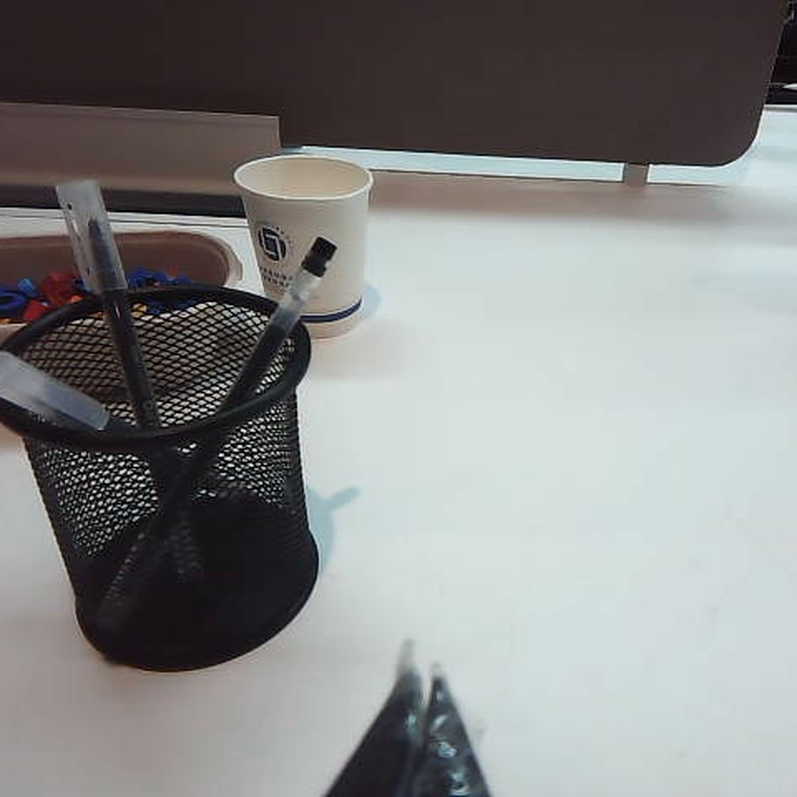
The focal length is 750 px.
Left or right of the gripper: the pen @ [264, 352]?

left

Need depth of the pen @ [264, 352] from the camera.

9.4 in

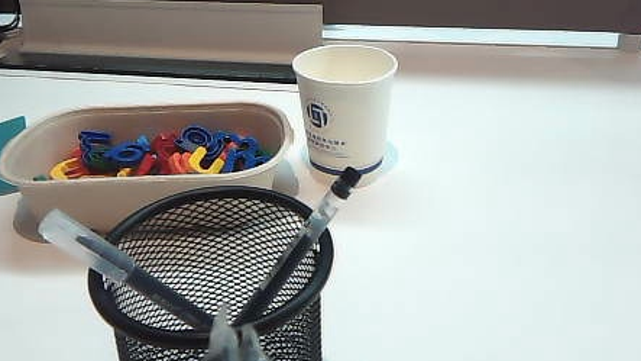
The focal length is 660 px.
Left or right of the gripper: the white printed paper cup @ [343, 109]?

right

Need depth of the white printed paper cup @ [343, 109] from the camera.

17.1 in

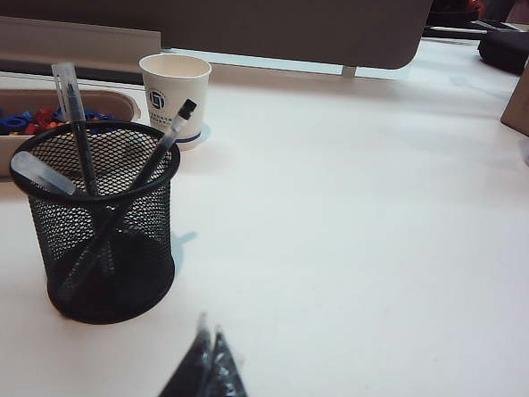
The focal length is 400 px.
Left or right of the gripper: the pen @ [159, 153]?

left

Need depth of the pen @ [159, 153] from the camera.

9.5 in

